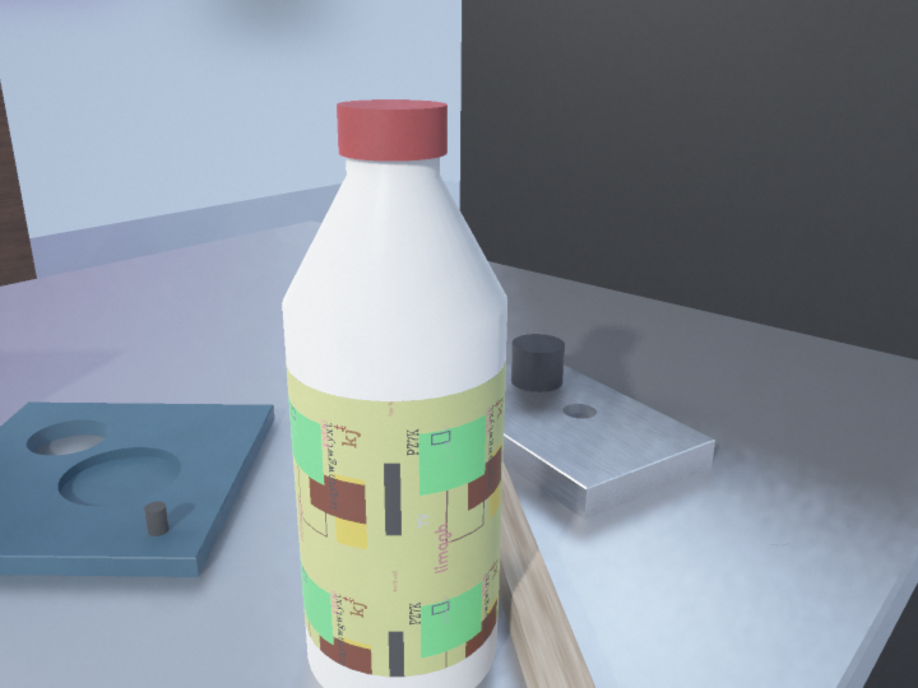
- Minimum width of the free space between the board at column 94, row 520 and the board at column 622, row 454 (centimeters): 8.2 cm
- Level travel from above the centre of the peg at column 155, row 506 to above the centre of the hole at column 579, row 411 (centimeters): 21.0 cm
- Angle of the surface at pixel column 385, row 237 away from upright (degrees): 29 deg
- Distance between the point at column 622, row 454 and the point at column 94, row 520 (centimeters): 23.2 cm
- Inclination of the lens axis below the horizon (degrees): 21 deg
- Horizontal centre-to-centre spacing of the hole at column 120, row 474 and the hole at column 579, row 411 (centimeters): 22.4 cm
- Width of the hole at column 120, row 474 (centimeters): 5.3 cm
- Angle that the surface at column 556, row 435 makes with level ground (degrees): 0 deg
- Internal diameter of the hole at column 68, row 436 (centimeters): 3.8 cm
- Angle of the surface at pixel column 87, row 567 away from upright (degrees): 0 deg
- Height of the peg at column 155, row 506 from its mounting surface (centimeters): 1.1 cm
